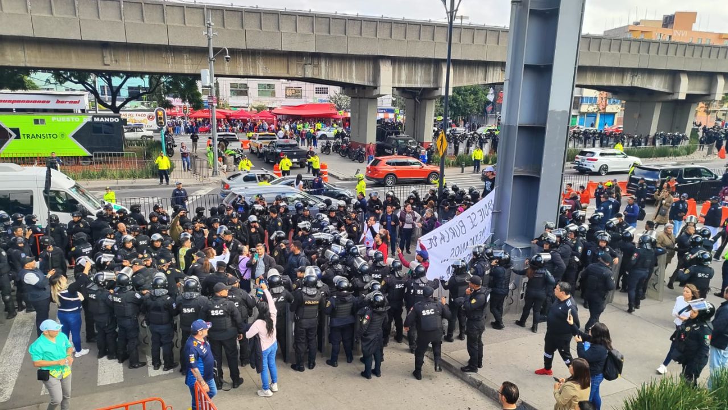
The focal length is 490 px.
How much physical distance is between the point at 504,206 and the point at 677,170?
594 inches

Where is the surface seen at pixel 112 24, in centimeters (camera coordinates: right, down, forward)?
(-1286, -925, 2497)

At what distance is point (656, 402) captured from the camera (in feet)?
17.4

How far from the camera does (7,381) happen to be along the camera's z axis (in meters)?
7.33

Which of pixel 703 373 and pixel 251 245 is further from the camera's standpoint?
pixel 251 245

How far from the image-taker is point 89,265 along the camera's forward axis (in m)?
8.11

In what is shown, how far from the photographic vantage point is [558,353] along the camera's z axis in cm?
812

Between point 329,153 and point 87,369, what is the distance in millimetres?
32265

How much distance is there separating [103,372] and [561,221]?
37.0 feet

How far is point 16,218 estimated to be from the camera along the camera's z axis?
10.8 metres

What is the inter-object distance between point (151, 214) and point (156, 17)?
17909 mm

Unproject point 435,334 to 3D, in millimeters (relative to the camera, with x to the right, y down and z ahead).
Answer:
(1065, 1931, 7277)

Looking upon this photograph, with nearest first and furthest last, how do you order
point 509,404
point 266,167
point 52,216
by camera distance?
point 509,404 < point 52,216 < point 266,167

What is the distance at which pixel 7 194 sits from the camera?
12.4 metres

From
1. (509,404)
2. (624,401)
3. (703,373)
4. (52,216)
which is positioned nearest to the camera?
(509,404)

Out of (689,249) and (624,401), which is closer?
(624,401)

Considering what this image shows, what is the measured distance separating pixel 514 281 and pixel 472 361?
281cm

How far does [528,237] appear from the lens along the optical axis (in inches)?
413

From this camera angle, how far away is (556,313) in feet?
23.0

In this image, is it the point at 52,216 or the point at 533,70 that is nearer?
the point at 533,70

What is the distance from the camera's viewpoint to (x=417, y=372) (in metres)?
7.59

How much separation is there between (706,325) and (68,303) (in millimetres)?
9320

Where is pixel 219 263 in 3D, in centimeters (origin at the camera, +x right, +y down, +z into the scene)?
(-231, 94, 777)
